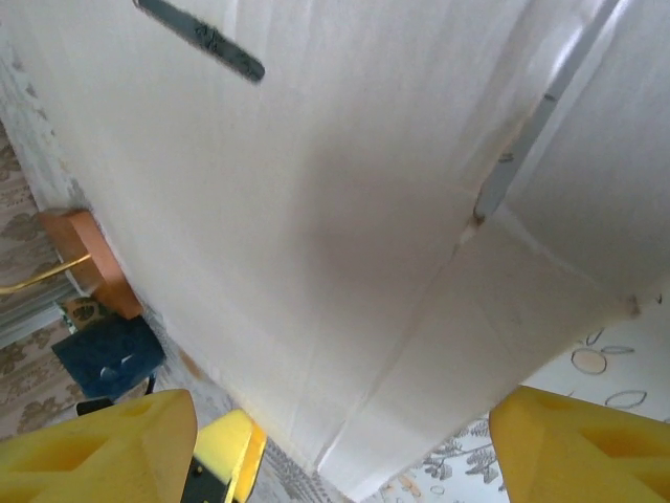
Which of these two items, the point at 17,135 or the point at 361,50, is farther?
the point at 17,135

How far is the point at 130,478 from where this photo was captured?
6.6 centimetres

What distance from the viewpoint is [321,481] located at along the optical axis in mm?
301

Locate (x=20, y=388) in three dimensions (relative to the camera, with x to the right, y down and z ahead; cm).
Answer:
(-56.8, 24.5, 72.2)

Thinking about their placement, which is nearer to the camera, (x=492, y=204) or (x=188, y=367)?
(x=492, y=204)

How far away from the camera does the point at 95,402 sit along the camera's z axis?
0.273m

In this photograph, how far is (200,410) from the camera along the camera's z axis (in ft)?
1.605

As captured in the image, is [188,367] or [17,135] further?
[17,135]

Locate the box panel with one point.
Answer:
(345,210)

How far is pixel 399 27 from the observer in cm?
6.3

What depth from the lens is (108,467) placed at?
0.061 metres

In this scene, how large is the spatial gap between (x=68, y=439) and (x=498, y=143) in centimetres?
8.8

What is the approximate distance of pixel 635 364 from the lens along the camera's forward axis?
96 mm

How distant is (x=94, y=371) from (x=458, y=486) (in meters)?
0.389

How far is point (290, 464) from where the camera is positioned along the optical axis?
1.104 ft

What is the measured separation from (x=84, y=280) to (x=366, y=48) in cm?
55.3

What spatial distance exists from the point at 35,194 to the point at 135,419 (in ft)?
2.118

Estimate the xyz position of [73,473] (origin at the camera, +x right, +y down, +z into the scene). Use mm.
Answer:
(-40, 33, 60)
